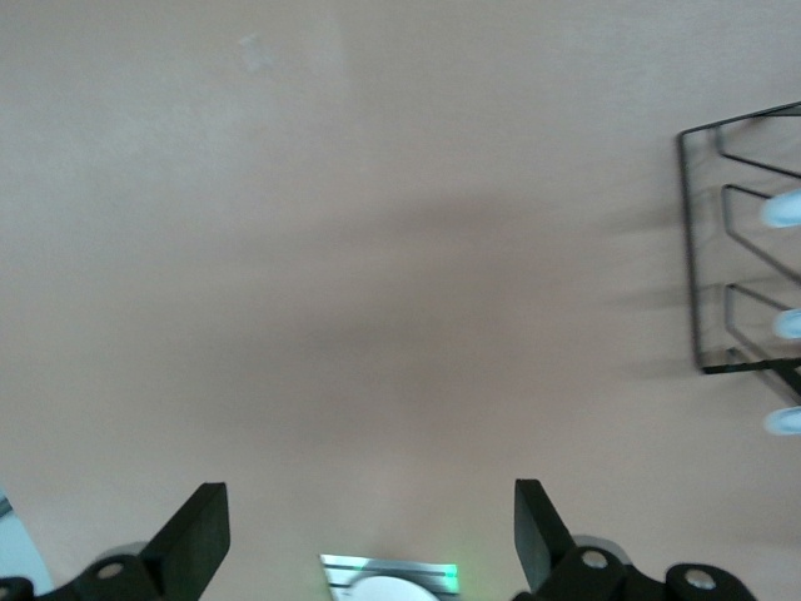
Before grasping the black cup holder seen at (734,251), what lateral and vertical alignment move is needed, in inches? Return JSON. Use signs: + is right and up.
Answer:
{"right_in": 11.7, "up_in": 3.4}
What's the camera depth reading for the black cup holder, in inches? Return JSON.
Answer:
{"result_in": 16.5}
